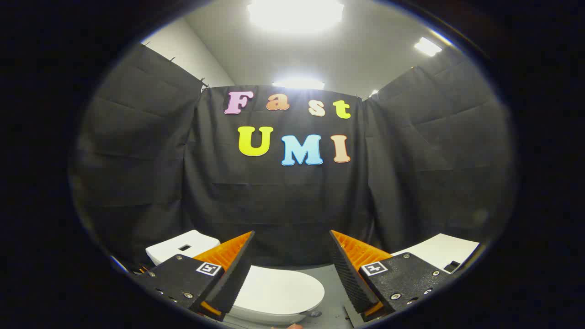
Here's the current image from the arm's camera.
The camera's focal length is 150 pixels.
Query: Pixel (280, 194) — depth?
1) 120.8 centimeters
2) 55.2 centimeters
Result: 1
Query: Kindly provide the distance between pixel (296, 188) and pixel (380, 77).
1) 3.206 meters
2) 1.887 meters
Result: 1
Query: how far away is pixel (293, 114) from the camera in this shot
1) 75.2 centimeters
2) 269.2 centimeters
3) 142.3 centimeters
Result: 3
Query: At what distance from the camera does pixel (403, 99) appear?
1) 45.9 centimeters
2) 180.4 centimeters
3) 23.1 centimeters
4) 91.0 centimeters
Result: 4
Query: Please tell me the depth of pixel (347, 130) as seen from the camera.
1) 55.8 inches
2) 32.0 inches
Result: 1
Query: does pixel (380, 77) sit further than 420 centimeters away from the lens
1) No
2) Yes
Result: 1
